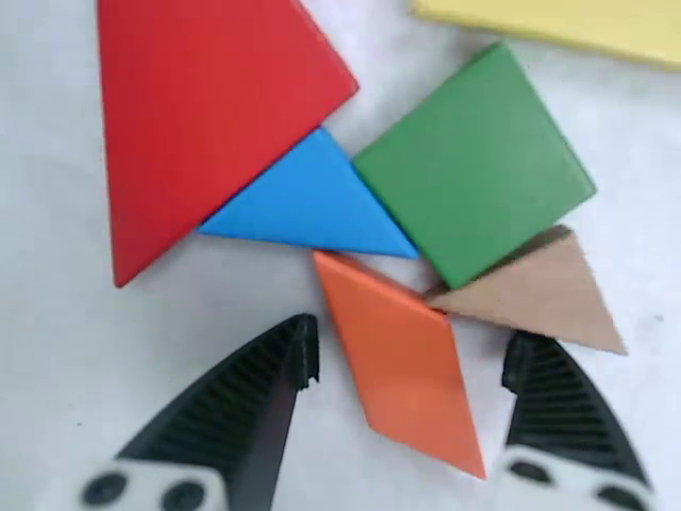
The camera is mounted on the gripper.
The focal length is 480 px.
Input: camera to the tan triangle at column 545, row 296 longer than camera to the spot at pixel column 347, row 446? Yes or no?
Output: No.
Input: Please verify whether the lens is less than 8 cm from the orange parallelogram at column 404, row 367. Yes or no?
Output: No.
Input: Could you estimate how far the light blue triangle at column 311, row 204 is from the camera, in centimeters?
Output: The camera is 9.0 cm from the light blue triangle at column 311, row 204.
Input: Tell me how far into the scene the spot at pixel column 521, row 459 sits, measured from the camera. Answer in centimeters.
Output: Looks like 7.5 cm.
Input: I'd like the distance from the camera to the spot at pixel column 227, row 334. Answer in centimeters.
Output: Depth: 11.2 cm.
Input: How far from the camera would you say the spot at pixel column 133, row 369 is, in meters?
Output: Maybe 0.117 m.
